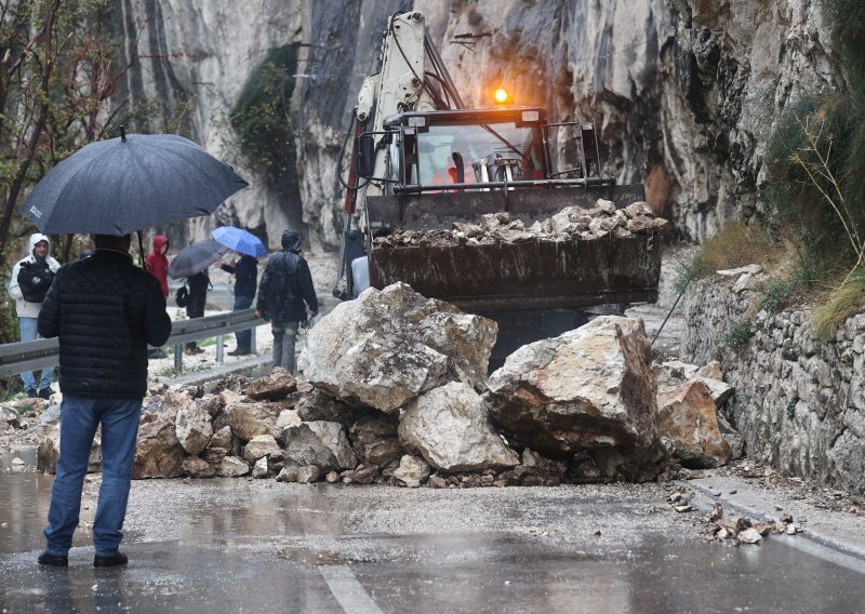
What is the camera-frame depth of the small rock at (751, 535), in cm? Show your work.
Edge pixels: (736, 536), (761, 536)
Physical span parallel to the image plane ≈ 13.5 cm
Span in the image = 761 - 736 = 25 px
Focal length ≈ 2430 px
Depth = focal length * physical span / span in the image = 2430 * 13.5 / 25 = 1312.2 cm
